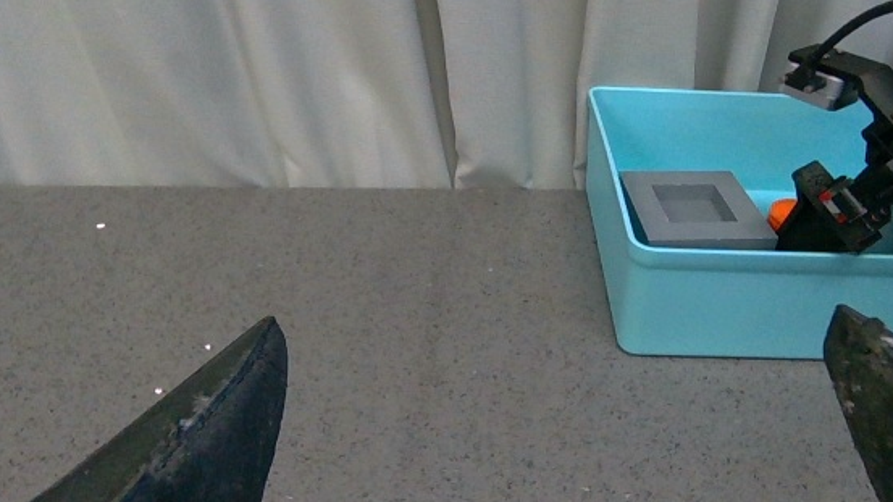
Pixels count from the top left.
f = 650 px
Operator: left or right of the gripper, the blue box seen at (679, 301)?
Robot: Aligning the TCP with the blue box seen at (679, 301) requires a shift to the right.
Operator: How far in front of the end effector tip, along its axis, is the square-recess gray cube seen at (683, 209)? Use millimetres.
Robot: Ignoring sideways offset, the square-recess gray cube seen at (683, 209) is ahead of the fingertips along the tool axis by 334 millimetres.
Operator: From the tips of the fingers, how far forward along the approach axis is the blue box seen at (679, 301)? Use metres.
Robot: Looking down the gripper's axis, the fingertips are behind the blue box seen at (679, 301) by 0.251 metres.
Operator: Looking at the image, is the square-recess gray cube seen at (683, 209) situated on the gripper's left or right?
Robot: With the gripper as reference, the square-recess gray cube seen at (683, 209) sits to the right.
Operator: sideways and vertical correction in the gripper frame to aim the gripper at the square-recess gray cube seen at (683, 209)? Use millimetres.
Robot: In the gripper's frame, pointing the fingers straight at the square-recess gray cube seen at (683, 209) calls for a shift of 136 millimetres right and 167 millimetres down.
